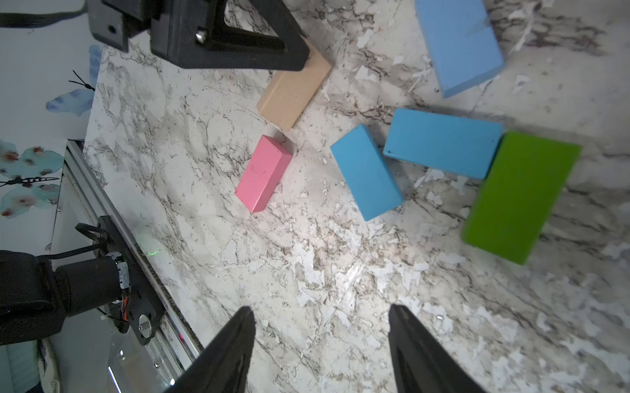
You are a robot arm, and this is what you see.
Prompt: How much does the pink block measure along its longest side?
Response: 0.068 m

Prompt: Would you mind estimating how wide the pink block is?
Response: 0.032 m

